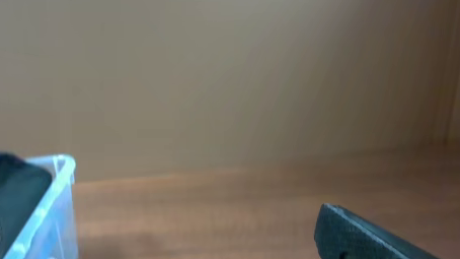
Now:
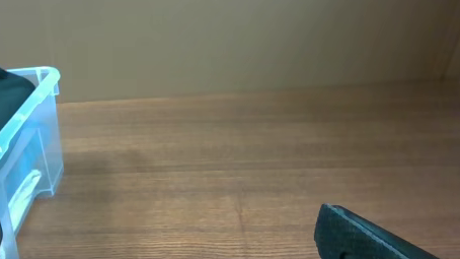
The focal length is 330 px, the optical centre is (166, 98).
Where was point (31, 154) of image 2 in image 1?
[49, 245]
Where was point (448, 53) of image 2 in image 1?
[446, 117]
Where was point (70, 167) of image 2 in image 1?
[84, 253]
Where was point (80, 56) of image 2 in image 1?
[92, 138]
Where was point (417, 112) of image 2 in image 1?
[425, 179]
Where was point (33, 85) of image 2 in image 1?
[51, 176]
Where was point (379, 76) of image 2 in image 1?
[383, 143]
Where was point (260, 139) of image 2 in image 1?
[271, 216]
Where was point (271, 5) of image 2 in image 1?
[269, 83]
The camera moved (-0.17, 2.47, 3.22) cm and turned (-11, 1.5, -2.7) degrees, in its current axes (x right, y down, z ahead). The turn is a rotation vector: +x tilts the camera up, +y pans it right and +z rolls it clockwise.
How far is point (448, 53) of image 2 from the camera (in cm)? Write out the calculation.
In image 1: (446, 117)
Lens distortion: small
With the camera's turn undone = (446, 117) rotated by (11, -1.5, 2.7) degrees = (433, 66)
Disparity in x = 433 - 448 = -15 px
Pixels from centre = 433 - 166 = 267 px
Depth = (focal length * move right - pixels from centre * move ahead) / disparity = (330 * (-0.17) - 267 * 3.22) / (-15) = (-56.1 - 859.74) / (-15) = -915.84 / (-15) = 61.1 cm
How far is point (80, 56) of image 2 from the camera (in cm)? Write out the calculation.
In image 1: (92, 138)
Lens distortion: small
With the camera's turn undone = (92, 138) rotated by (11, -1.5, 2.7) degrees = (83, 71)
Disparity in y = 71 - 56 = 15 px
Pixels from centre = 71 - 98 = -27 px
Depth = (focal length * move down - pixels from centre * move ahead) / disparity = (330 * 2.47 - (-27) * 3.22) / 15 = (815.1 - (-86.94)) / 15 = 902.04 / 15 = 60.1 cm
